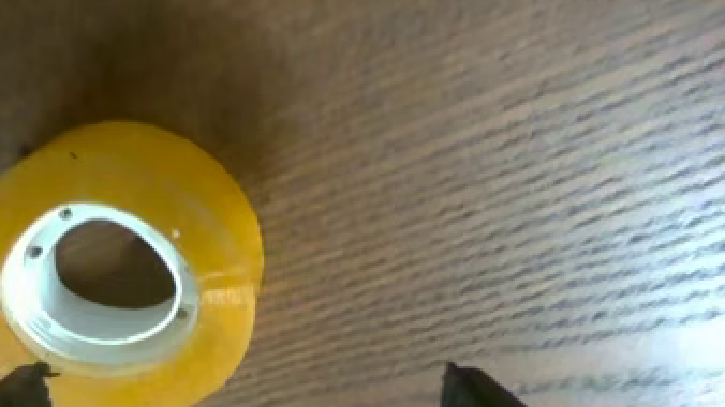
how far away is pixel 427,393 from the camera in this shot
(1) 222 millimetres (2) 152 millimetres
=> 2
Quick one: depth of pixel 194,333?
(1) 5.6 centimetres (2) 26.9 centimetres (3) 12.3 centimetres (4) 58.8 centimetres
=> 3
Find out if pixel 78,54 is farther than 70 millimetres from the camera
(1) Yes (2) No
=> 1
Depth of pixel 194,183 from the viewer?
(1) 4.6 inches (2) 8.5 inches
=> 1
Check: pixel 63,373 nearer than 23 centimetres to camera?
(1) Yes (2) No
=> 1
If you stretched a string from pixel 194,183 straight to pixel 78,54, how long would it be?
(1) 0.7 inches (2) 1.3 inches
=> 2
